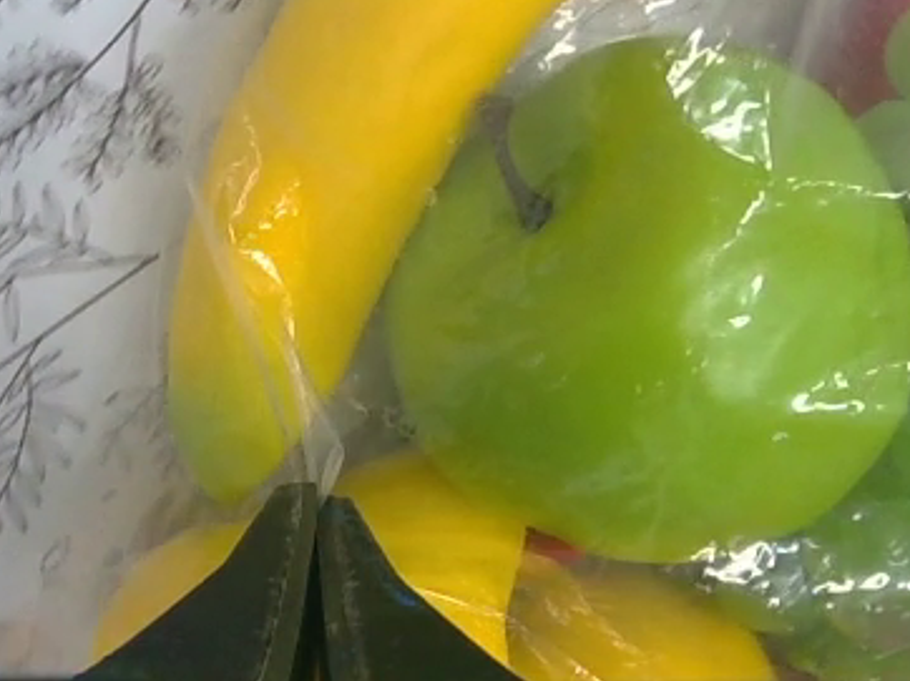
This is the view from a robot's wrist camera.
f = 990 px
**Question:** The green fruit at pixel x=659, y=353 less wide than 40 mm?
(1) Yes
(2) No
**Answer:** 2

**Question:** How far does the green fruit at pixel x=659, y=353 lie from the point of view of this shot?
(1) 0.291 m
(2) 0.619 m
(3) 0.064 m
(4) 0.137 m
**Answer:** 4

